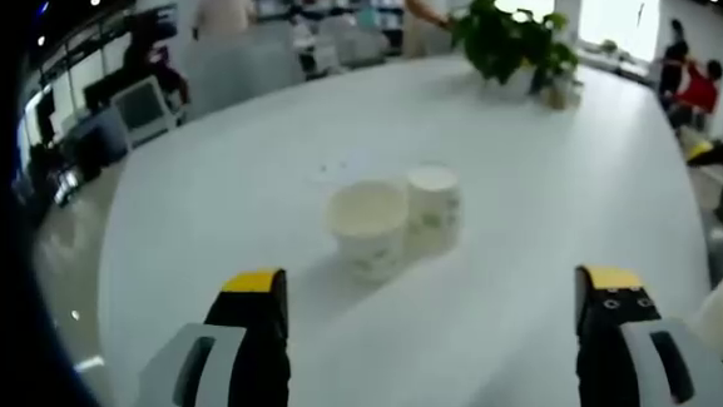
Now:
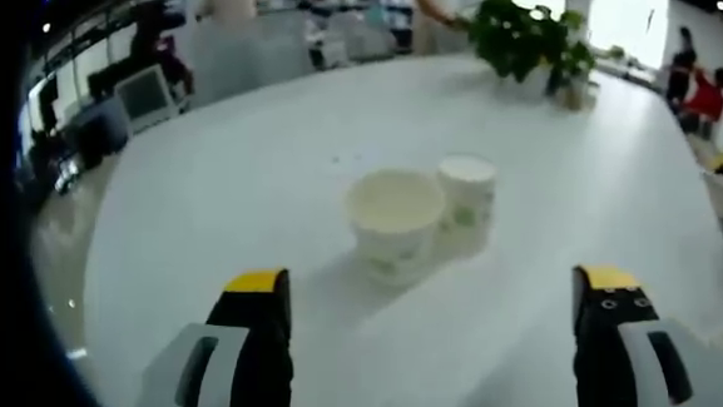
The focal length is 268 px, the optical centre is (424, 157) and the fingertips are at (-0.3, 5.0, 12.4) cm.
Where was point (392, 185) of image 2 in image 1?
[367, 195]
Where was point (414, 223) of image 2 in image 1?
[384, 227]
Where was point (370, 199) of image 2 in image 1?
[348, 208]
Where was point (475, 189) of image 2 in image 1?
[438, 197]
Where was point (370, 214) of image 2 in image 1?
[347, 222]
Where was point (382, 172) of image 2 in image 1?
[360, 183]
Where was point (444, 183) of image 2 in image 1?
[410, 192]
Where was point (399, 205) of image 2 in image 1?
[371, 212]
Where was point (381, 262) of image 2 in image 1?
[360, 261]
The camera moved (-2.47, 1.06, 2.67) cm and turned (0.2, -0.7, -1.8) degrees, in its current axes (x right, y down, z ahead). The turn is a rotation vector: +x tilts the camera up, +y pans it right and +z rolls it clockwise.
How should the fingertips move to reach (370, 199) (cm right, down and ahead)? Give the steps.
Same point in image 1: (348, 208)
Lens distortion: too large to triangulate
Depth by eye: about 19.6 cm
Right of the camera: about -4.1 cm
Down from the camera: about 3.2 cm
Offset = (right, down, depth) - fingertips = (-4.1, 3.2, 19.6) - (-0.3, 5.0, 12.4) = (-3.8, -1.8, 7.2) cm
Is that point where the fingertips would close? no
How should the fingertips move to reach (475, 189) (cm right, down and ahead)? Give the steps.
Same point in image 1: (438, 197)
Lens distortion: small
With the camera's turn undone = (438, 197) rotated by (-0.2, 0.7, 1.8) degrees = (440, 198)
Parallax in x = 440 - 475 = -35 px
Pixels from centre = 440 - 424 = 16 px
Depth = (focal length * move right - pixels from centre * move ahead) / parallax = (268 * (-2.47) - 16 * 2.67) / (-35) = (-661.96 - 42.72) / (-35) = -704.68 / (-35) = 20.1 cm
Right of the camera = (x - centre x) * depth / focal length = (475 - 424) * 20.1 / 268 = 3.8 cm
Down from the camera = (y - centre y) * depth / focal length = (189 - 157) * 20.1 / 268 = 2.4 cm
Offset = (right, down, depth) - fingertips = (3.8, 2.4, 20.1) - (-0.3, 5.0, 12.4) = (4.1, -2.6, 7.7) cm
Is that point where the fingertips would close? no
